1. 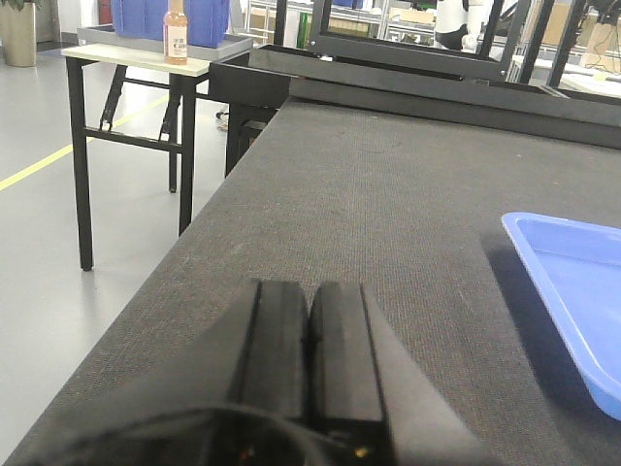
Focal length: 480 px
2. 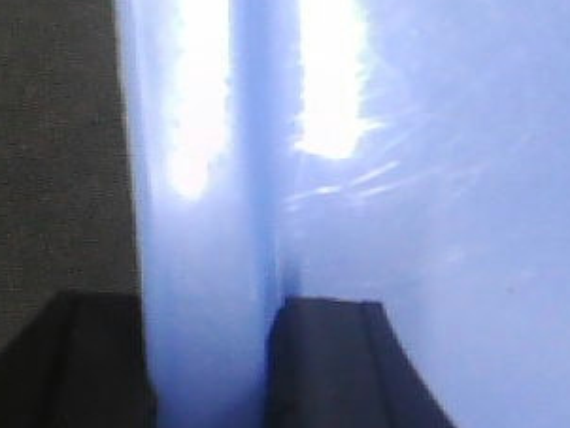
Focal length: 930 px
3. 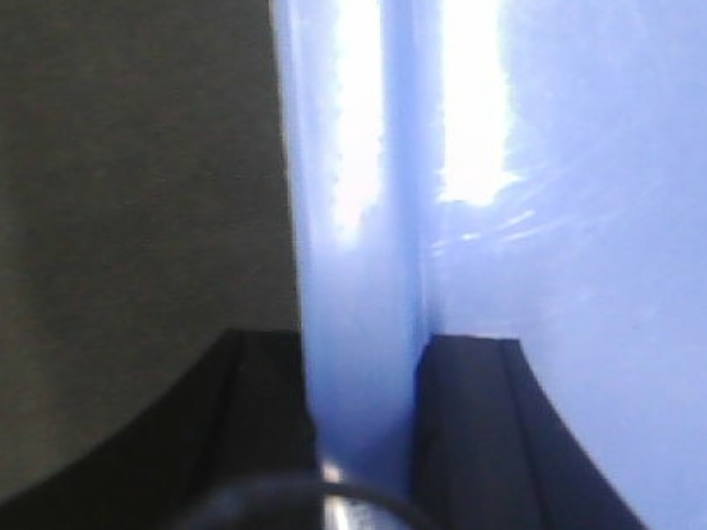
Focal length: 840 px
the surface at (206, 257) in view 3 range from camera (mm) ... 335
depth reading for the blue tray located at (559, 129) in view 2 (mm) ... 153
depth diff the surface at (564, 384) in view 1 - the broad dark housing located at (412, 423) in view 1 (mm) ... 238
